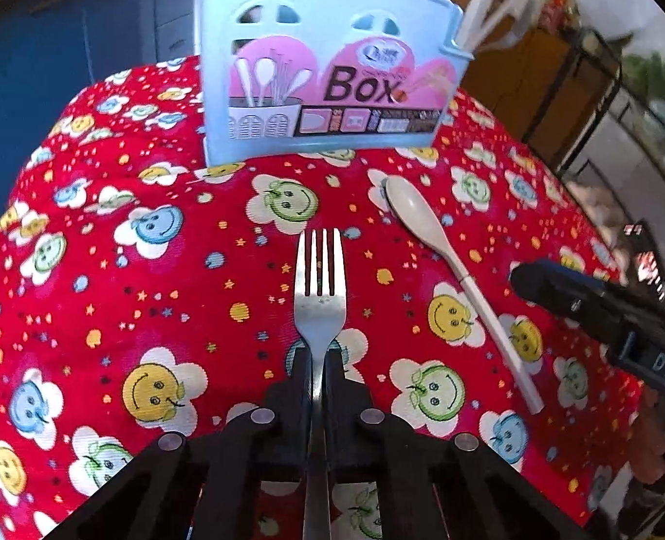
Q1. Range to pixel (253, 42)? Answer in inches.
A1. 4.7 inches

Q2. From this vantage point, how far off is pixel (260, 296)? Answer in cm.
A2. 13.9 centimeters

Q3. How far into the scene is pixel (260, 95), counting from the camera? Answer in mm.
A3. 148 millimeters

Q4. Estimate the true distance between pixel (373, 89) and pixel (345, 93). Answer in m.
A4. 0.019 meters

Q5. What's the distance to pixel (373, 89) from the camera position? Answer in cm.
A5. 16.6 centimeters

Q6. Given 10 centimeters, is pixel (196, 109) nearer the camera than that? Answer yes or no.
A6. no

